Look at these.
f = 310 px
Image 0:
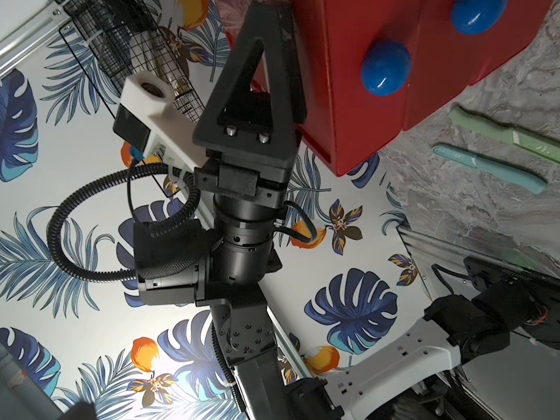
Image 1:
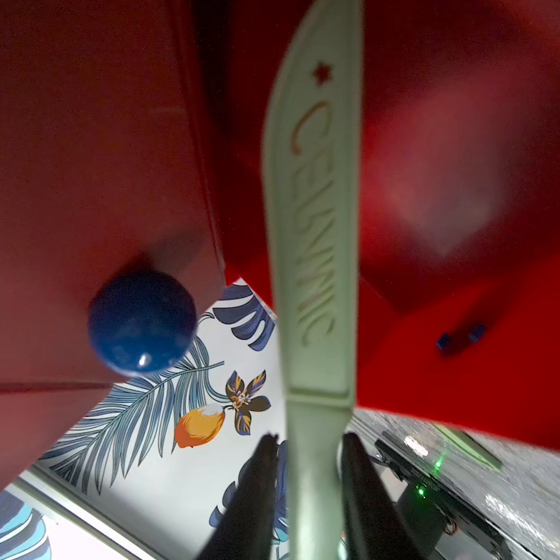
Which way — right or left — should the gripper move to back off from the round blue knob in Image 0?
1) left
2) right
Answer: 1) left
